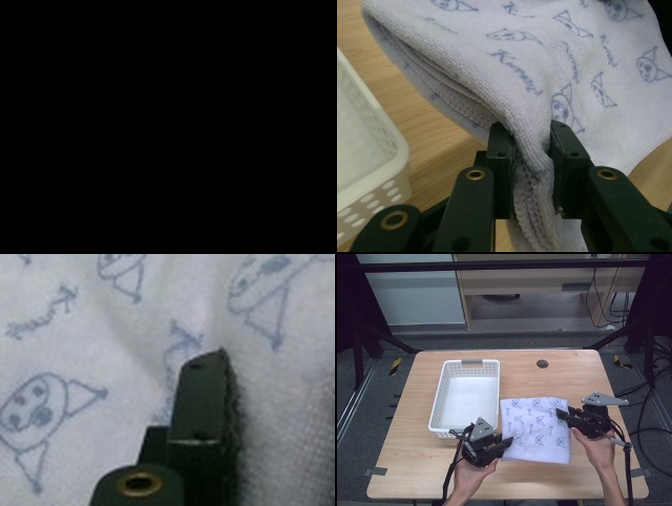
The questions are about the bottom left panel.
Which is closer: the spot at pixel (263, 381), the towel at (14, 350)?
the spot at pixel (263, 381)
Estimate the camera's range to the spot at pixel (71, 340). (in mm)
~142 millimeters
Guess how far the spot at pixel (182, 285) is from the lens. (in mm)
~125 millimeters
